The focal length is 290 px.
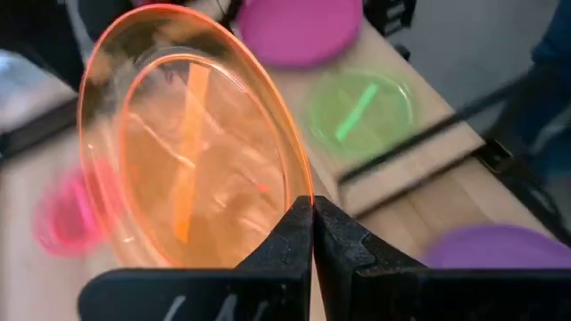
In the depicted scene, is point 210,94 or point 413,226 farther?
point 413,226

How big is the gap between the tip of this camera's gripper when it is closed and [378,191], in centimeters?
25.8

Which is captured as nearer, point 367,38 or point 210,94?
point 210,94

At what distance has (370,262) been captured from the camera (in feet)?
0.198

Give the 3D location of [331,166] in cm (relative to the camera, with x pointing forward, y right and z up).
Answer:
(37.2, 5.6, -0.4)

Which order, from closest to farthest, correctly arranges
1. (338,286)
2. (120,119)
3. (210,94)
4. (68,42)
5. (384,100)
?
(338,286), (210,94), (120,119), (68,42), (384,100)

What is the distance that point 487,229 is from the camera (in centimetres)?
32.7

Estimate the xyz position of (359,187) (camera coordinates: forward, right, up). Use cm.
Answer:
(35.3, 8.8, -3.0)

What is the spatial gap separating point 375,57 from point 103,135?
1.264 ft

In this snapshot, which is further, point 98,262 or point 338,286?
point 98,262

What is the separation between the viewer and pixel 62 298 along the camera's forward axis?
0.414 m

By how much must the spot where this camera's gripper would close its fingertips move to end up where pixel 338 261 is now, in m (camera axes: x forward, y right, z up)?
(-0.037, 0.003, -0.006)

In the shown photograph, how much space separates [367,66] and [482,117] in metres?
0.169

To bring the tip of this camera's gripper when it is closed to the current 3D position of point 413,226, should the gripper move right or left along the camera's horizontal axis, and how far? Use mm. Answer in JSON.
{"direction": "right", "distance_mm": 149}

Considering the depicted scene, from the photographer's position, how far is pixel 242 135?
5.28 inches

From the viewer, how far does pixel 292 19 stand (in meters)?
0.459

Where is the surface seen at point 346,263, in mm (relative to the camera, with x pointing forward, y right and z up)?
(66, 13, -23)

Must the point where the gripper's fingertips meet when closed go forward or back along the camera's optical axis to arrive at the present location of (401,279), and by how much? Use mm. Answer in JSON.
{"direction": "back", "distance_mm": 68}

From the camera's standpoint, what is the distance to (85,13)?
0.823ft

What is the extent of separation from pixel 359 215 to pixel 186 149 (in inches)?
10.29

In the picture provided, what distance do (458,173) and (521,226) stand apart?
9.3 centimetres

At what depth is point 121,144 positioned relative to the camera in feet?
0.546

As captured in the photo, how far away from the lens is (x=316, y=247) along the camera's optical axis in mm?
92

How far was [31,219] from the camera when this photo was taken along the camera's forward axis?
483 millimetres

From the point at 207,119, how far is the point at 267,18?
15.39 inches

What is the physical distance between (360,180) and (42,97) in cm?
66.4

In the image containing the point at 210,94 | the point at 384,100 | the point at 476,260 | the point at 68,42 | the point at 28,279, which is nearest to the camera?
the point at 210,94
